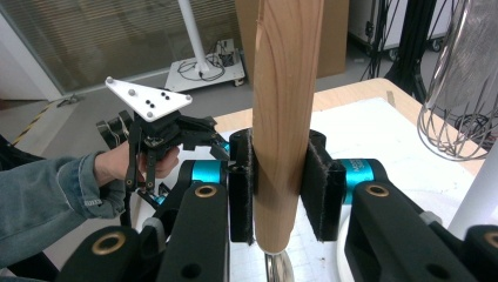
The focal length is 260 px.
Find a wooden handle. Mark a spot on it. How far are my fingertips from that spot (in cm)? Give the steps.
Where the fingertips would meet: at (269, 155), depth ≈ 11.2 cm
Wooden handle: at (289, 21), depth ≈ 6.7 cm
Forward = object depth - fingertip depth = 6.7 - 11.2 = -4.5 cm
Right of the fingertips ≈ 0.2 cm
Down from the fingertips ≈ -3.8 cm
Total distance = √(forward² + right² + down²) = √((-4.5)² + 0.2² + (-3.8)²) = 5.9 cm
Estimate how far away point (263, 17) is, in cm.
6.8
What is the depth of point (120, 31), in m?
2.320
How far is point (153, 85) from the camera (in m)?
2.375
